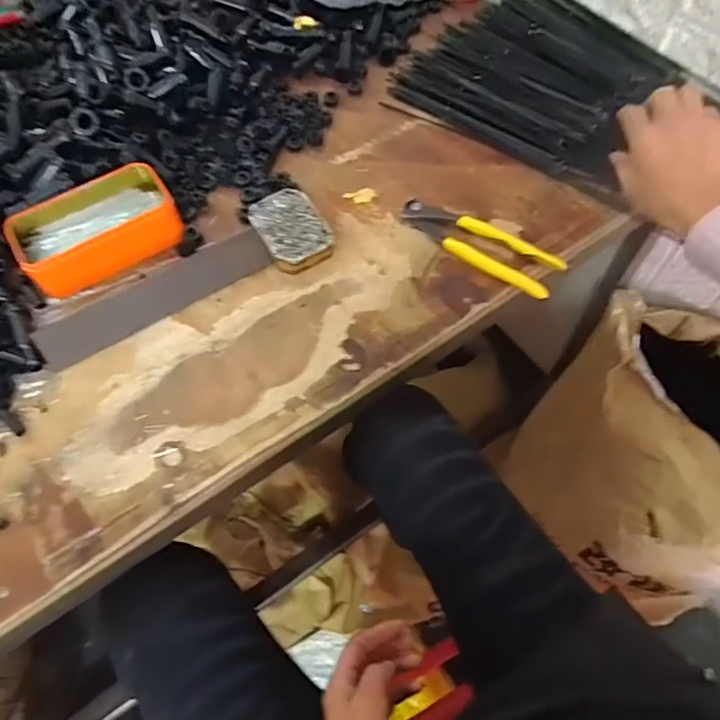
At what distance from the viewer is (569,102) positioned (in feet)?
1.87

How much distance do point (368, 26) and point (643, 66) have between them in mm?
320

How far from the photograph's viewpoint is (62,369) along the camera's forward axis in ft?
1.53

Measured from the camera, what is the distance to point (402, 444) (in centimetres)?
48.6

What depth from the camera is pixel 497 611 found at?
450 millimetres

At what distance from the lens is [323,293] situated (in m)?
0.51

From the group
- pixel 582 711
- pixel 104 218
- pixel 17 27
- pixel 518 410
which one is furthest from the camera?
pixel 518 410

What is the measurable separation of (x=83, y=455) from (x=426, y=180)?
41.9 centimetres

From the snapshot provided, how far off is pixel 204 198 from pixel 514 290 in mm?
330

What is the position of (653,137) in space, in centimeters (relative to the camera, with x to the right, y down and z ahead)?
(24.6, -18.6, 45.1)

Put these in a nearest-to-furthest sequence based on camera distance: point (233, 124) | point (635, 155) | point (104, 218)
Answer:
1. point (635, 155)
2. point (104, 218)
3. point (233, 124)

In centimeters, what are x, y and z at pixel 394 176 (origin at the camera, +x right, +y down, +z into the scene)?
(3.7, -19.5, 57.1)

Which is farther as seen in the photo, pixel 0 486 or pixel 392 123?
pixel 392 123

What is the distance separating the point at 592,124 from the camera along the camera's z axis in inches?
21.83

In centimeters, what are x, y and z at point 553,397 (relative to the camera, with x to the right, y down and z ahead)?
(29.4, 5.6, 81.4)

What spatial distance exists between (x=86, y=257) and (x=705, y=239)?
52.7 centimetres

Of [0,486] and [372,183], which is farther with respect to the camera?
[372,183]

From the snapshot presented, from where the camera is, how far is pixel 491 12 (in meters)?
0.63

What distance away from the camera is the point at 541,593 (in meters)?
0.45

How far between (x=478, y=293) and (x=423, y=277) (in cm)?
5.4

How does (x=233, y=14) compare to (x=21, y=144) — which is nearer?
(x=21, y=144)

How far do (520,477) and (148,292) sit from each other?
0.63 meters

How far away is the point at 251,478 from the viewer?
0.45m
